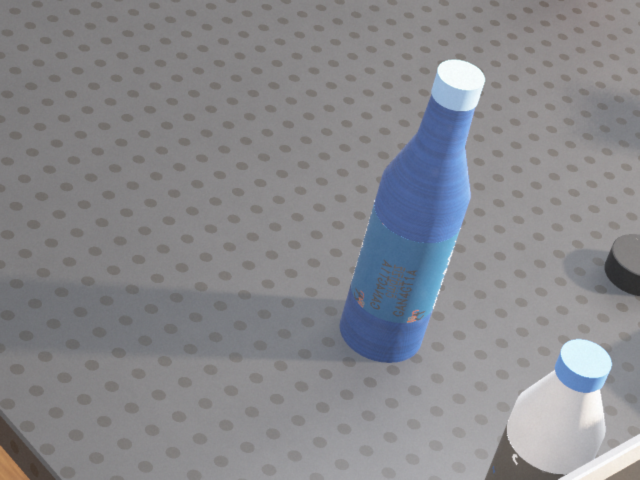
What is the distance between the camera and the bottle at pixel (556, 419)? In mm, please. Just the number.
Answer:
1011
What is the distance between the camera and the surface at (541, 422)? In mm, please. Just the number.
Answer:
1015
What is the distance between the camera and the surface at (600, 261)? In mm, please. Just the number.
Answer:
1343
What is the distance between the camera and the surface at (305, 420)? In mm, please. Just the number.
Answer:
1161
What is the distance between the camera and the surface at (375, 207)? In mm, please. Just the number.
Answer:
1154
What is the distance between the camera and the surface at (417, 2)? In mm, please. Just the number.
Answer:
1560
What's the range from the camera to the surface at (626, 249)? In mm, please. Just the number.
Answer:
1326
